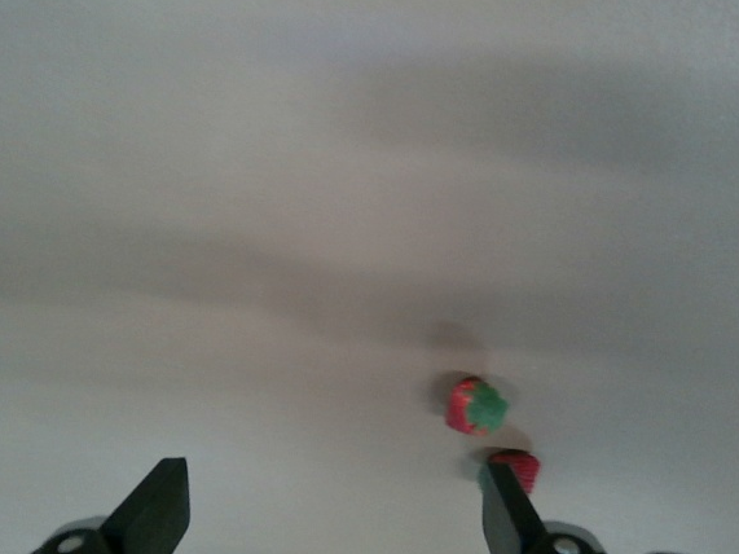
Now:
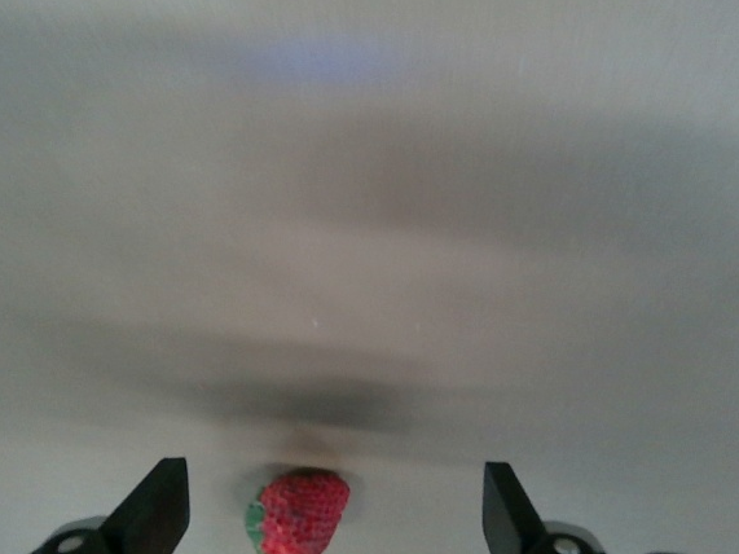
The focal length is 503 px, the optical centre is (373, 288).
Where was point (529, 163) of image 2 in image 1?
[679, 278]
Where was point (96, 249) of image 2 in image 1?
[414, 326]
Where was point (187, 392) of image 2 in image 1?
[448, 404]
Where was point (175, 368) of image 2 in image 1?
[444, 390]
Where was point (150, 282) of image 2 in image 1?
[442, 343]
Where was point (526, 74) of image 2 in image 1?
[683, 234]
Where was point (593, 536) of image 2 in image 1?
[692, 490]
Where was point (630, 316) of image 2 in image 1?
[731, 358]
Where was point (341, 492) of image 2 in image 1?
[534, 462]
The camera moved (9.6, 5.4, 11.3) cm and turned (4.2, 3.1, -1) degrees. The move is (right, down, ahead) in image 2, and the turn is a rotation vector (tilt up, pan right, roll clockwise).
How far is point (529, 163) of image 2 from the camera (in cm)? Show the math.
In image 1: (679, 278)
Lens distortion: small
Corrected for the turn = (679, 278) rotated by (-4.2, -3.1, 1) degrees = (643, 320)
Shift in y = 320 - 163 = 157 px
Pixels from centre = 320 - 288 = 32 px
Depth = (focal length * move down - pixels from centre * move ahead) / shift = (503 * 5.4 - 32 * 11.3) / 157 = (2716.2 - 361.6) / 157 = 2354.6 / 157 = 15.0 cm
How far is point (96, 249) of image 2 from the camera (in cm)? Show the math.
In image 1: (414, 326)
Lens distortion: small
Corrected for the turn = (414, 326) rotated by (-4.2, -3.1, 1) degrees = (386, 364)
Shift in x = 386 - 96 = 290 px
Pixels from centre = 386 - 373 = 13 px
Depth = (focal length * move right - pixels from centre * move ahead) / shift = (503 * 9.6 - 13 * 11.3) / 290 = (4828.8 - 146.9) / 290 = 4681.9 / 290 = 16.1 cm
